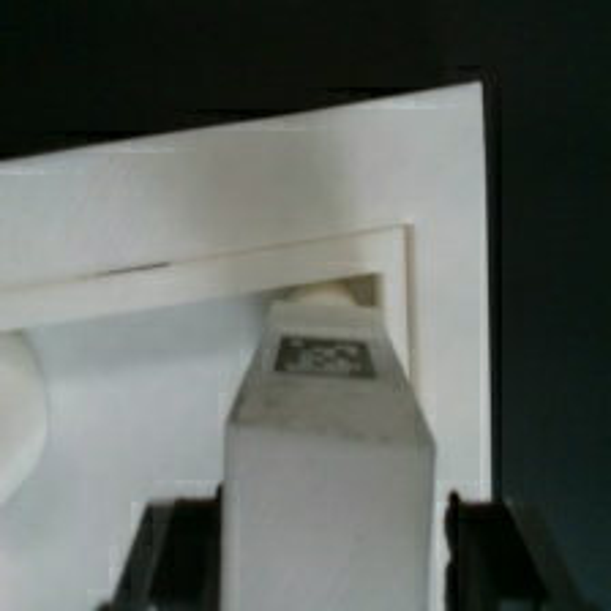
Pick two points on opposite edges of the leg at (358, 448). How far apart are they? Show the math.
Actual size ≈ 2.9 cm
Endpoints: (225, 448), (432, 448)
Size in the image = 432 − 225 = 207 px
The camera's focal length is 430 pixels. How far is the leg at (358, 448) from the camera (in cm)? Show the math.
Depth = focal length × actual size / size in the image = 430 × 2.9 / 207 = 6.0 cm
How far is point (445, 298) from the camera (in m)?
0.126
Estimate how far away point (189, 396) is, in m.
0.154
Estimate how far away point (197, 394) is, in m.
0.154
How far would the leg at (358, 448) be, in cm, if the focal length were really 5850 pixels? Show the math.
Depth = focal length × actual size / size in the image = 5850 × 2.9 / 207 = 82.0 cm
